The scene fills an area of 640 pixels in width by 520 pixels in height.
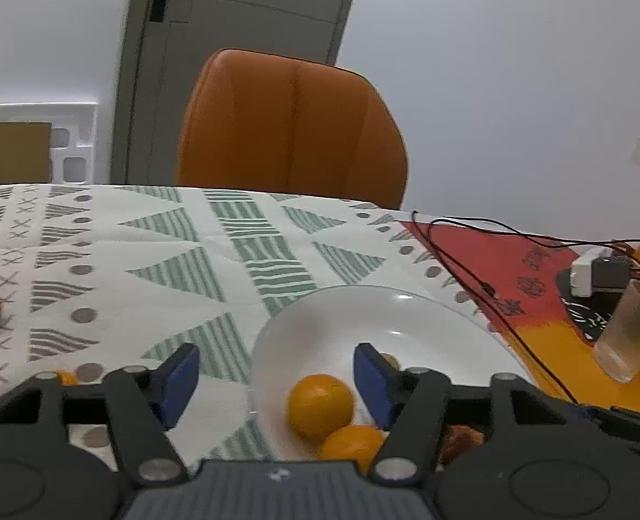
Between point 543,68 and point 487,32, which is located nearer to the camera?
point 543,68

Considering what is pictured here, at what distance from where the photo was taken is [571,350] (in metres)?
0.394

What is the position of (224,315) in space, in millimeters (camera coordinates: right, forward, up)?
(-69, 283, -40)

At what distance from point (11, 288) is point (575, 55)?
1.040 meters

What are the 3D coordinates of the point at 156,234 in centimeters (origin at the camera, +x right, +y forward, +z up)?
(-14.7, 34.3, 2.3)

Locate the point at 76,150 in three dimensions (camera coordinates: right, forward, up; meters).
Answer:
(-0.939, 1.320, 0.430)

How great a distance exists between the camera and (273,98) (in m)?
0.687

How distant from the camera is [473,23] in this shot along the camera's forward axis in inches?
37.04

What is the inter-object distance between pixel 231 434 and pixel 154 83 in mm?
1500

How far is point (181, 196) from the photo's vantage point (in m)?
0.425

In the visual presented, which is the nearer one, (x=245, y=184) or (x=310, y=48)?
(x=245, y=184)

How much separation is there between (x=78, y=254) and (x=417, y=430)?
29.9cm

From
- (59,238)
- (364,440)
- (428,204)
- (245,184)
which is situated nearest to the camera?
(364,440)

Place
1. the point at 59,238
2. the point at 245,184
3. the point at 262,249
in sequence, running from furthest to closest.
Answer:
the point at 245,184, the point at 262,249, the point at 59,238

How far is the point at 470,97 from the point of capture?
995 mm

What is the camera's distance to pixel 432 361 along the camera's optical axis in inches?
11.43

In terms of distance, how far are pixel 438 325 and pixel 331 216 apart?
0.726 ft

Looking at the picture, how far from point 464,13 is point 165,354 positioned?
46.53 inches

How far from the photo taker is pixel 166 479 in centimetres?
5.5

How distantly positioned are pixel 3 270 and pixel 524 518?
1.105 feet

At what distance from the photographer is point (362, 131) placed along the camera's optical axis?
78.1 cm

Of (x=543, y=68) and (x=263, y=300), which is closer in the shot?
(x=263, y=300)

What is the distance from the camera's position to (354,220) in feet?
1.611
